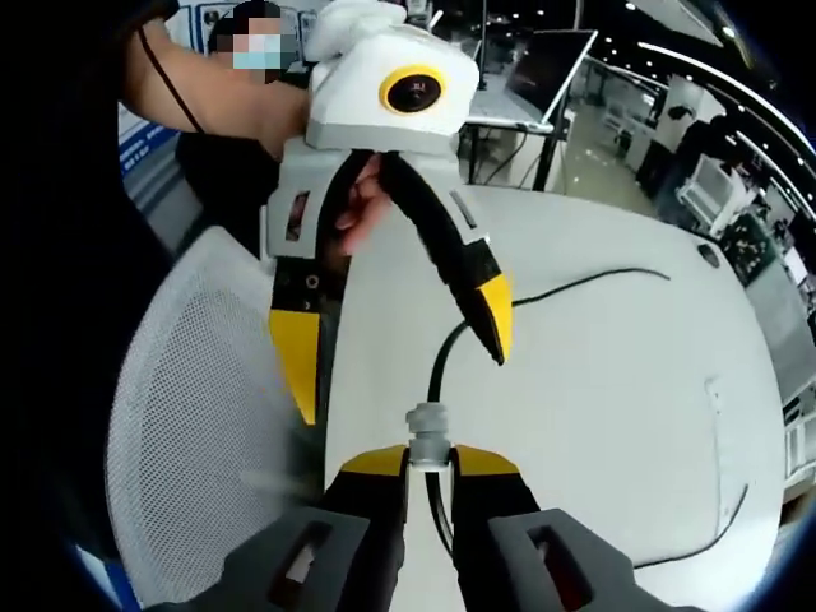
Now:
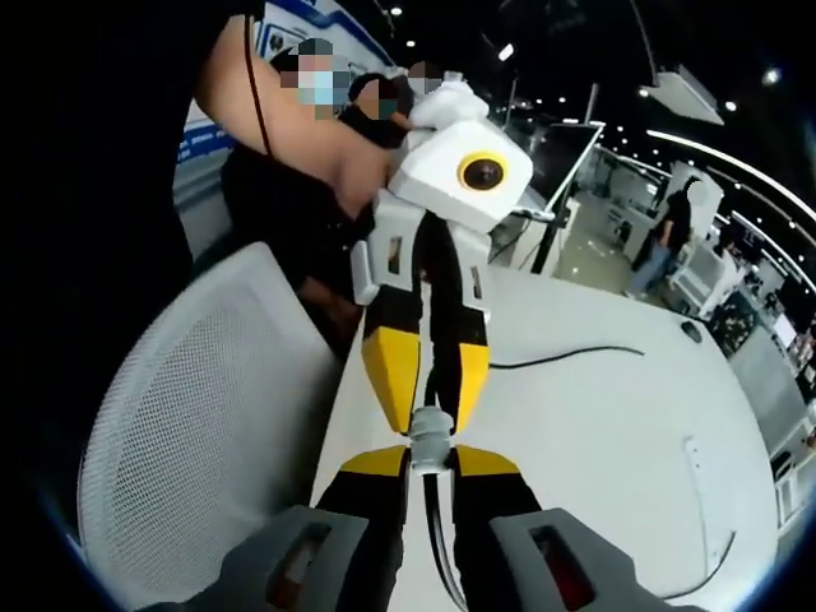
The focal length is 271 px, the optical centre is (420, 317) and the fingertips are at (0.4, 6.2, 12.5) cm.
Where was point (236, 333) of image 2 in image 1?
[216, 322]
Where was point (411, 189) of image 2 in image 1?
[326, 130]
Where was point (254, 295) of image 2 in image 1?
[222, 281]
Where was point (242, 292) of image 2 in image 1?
[211, 281]
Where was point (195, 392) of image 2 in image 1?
[193, 385]
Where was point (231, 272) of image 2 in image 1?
[195, 264]
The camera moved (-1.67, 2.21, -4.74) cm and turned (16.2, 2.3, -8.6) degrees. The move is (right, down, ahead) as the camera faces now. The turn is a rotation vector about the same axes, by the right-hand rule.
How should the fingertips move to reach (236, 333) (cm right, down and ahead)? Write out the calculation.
Match in image 1: (216, 322)
Lens distortion: too large to triangulate
Depth by eye ≈ 24.1 cm
Right of the camera ≈ -19.7 cm
Down from the camera ≈ 1.7 cm
Offset = (right, down, depth) - fingertips = (-19.7, 1.7, 24.1) - (0.4, 6.2, 12.5) = (-20.1, -4.5, 11.6) cm
Between the fingers? no
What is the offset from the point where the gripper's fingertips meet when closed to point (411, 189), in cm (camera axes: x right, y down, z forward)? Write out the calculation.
Match in image 1: (326, 130)
Lens distortion: too large to triangulate
Depth by eye ≈ 13.9 cm
Right of the camera ≈ -0.5 cm
Down from the camera ≈ -7.2 cm
Offset = (right, down, depth) - fingertips = (-0.5, -7.2, 13.9) - (0.4, 6.2, 12.5) = (-0.9, -13.4, 1.4) cm
Between the fingers? no
